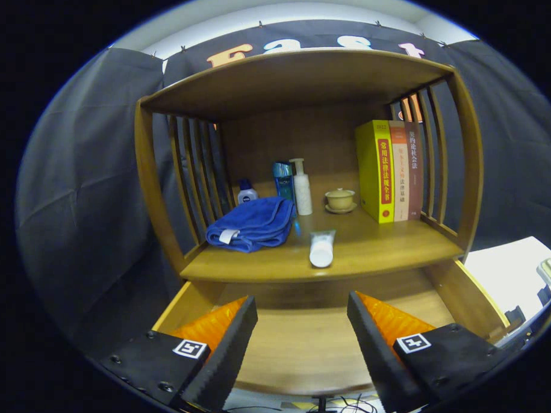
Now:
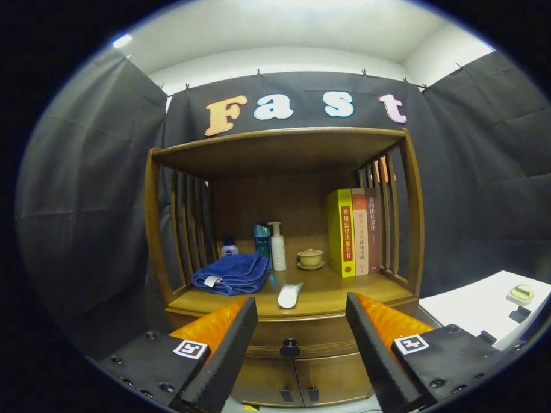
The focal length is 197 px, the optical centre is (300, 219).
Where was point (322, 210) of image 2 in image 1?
[352, 144]
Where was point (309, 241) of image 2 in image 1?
[339, 179]
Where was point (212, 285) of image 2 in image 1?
[229, 241]
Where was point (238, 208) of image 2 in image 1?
[253, 148]
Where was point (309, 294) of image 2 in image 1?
[344, 245]
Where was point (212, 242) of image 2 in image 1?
[226, 188]
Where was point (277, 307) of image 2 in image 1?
[308, 266]
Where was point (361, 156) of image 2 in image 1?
[394, 89]
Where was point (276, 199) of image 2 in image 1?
[297, 134]
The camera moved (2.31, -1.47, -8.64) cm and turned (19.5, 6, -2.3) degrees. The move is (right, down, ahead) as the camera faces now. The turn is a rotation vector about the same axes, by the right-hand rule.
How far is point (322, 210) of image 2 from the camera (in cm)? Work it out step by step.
Match in image 1: (352, 144)
Lens distortion: too large to triangulate
Estimated depth ≈ 70.8 cm
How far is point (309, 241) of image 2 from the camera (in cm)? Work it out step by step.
Match in image 1: (339, 179)
Lens distortion: too large to triangulate
Estimated depth ≈ 70.2 cm
